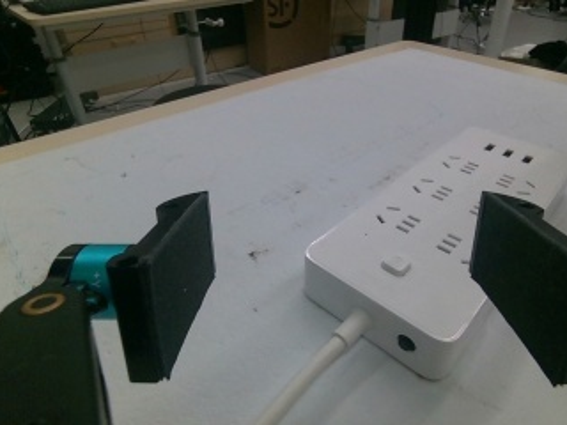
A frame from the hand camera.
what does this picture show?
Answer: a white power strip with a cable lies on a white table, with two black gripper fingers in the foreground.
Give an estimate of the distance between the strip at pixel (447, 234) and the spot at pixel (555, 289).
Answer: approx 14.1 cm
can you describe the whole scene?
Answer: two black gripper fingers reach over a scuffed white table, where a white power strip with several sockets and a cable is lying. behind it there's another table, a cardboard box and some loose cables on the floor.
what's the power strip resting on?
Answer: a white tabletop
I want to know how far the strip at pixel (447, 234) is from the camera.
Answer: Roughly 20.8 cm.
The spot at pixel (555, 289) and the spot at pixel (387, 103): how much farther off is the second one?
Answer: Something like 36.9 cm.
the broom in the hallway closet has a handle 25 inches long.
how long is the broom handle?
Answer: 25 inches
